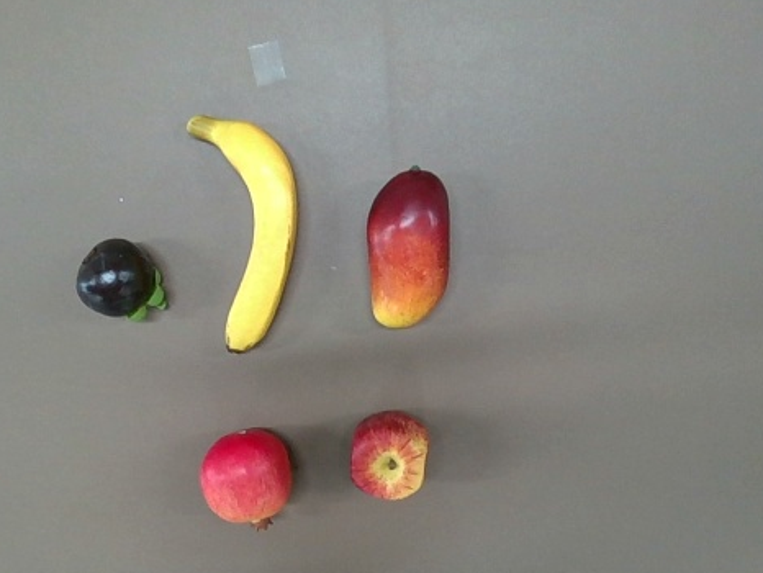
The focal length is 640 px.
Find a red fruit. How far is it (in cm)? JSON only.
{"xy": [248, 472], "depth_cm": 51.6}
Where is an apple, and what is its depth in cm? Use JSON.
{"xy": [388, 446], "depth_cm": 50.7}
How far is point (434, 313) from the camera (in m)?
0.53
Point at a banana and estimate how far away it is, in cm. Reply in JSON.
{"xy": [251, 151], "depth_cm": 48.5}
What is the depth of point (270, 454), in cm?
52.8
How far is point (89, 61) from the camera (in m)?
0.50
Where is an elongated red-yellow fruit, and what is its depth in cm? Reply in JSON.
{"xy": [408, 226], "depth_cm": 46.3}
